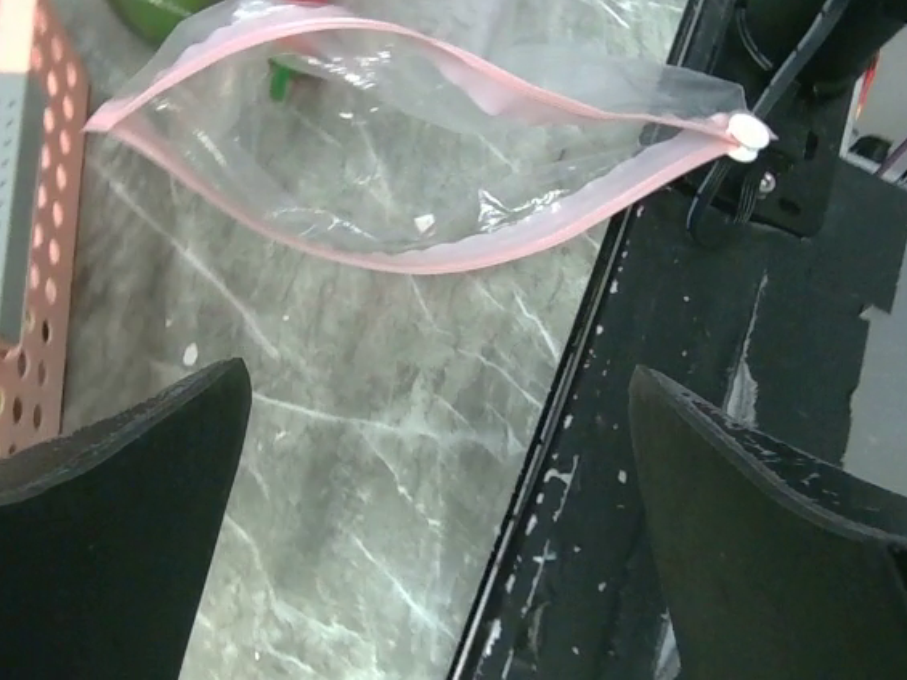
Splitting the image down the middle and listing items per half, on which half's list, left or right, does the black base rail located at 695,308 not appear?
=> left
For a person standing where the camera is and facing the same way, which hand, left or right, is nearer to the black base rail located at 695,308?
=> right
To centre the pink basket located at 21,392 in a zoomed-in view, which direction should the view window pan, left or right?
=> left
